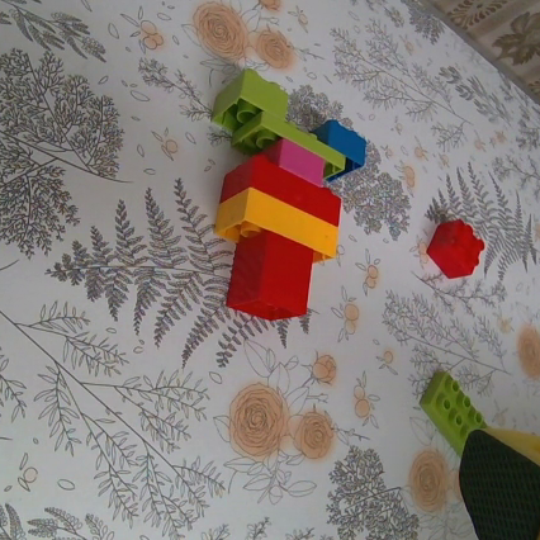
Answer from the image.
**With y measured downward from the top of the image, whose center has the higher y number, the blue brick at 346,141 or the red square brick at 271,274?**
the red square brick

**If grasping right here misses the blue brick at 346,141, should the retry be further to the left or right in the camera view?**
right

